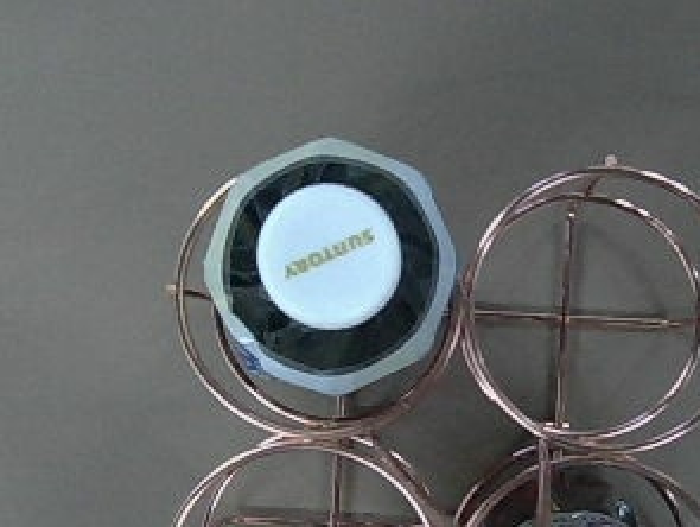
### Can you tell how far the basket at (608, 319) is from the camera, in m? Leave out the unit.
0.431

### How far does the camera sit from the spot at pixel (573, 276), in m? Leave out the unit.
0.436

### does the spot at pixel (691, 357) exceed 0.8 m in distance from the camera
No

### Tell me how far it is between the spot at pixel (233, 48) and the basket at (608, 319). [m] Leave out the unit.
0.185

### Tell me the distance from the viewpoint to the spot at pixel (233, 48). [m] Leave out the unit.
0.455

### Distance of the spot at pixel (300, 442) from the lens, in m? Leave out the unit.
0.428

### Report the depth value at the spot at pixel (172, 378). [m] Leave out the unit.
0.443

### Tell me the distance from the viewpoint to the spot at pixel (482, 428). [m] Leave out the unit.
0.432

